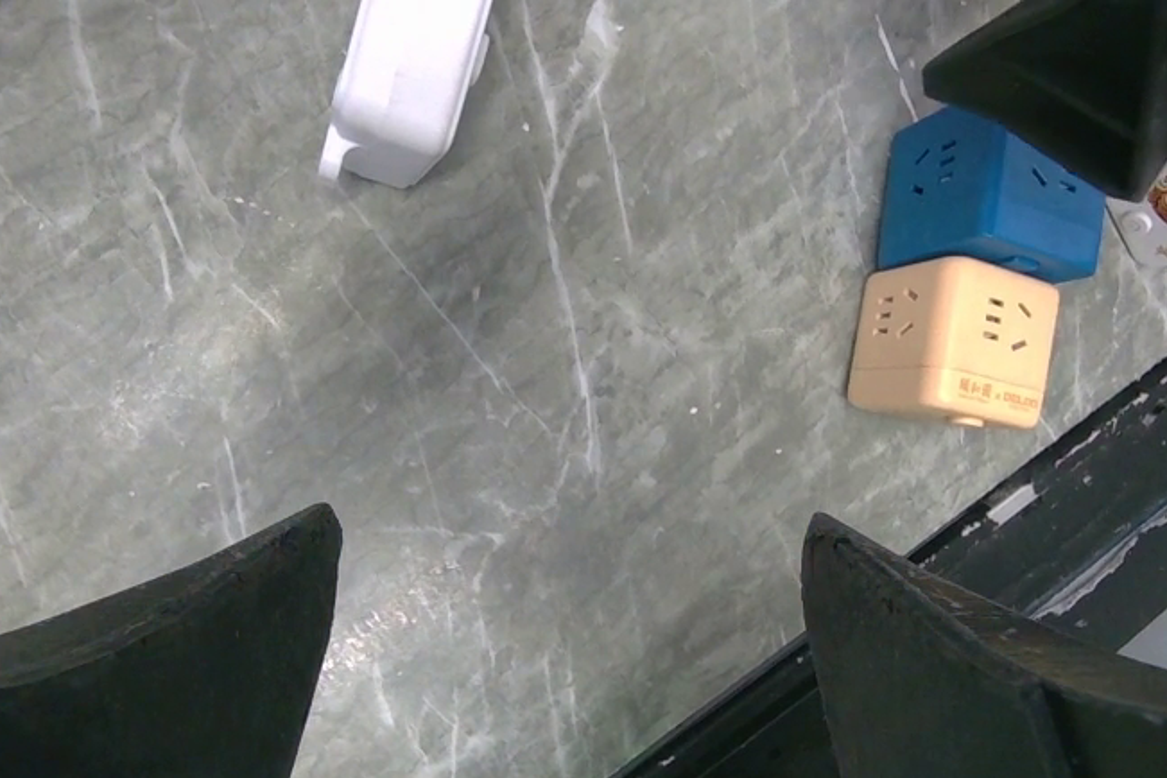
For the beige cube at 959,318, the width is seven centimetres.
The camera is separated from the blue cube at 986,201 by twenty-seven centimetres.
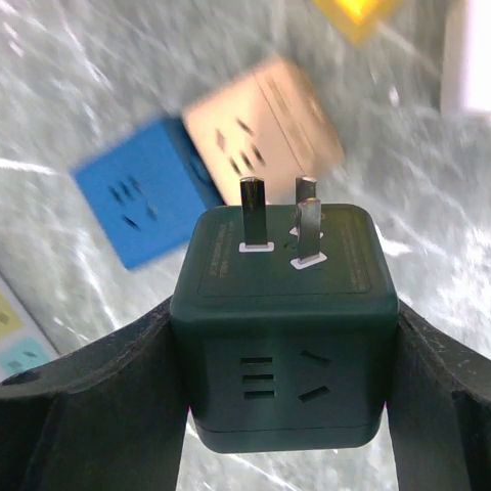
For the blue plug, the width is six centimetres.
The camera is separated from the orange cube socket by twenty centimetres.
